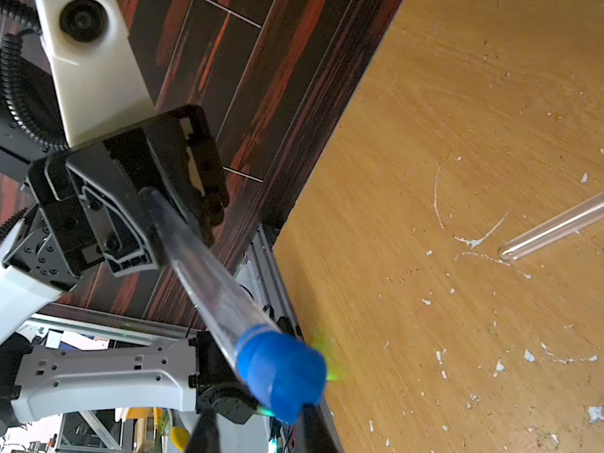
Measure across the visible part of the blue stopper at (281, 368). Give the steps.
Physical size ≈ 1.8 cm
Endpoints: (252, 393), (309, 346)
Apparent size = √((309 - 252)² + (393 - 346)²) = 74 px
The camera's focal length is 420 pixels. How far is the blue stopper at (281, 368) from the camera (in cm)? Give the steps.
Depth = focal length × physical size / apparent size = 420 × 1.8 / 74 = 10.2 cm
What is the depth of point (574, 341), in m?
0.289
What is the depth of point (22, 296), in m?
0.357
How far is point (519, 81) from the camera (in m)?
0.385
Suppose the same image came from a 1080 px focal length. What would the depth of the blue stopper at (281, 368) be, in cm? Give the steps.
Depth = focal length × physical size / apparent size = 1080 × 1.8 / 74 = 26.3 cm
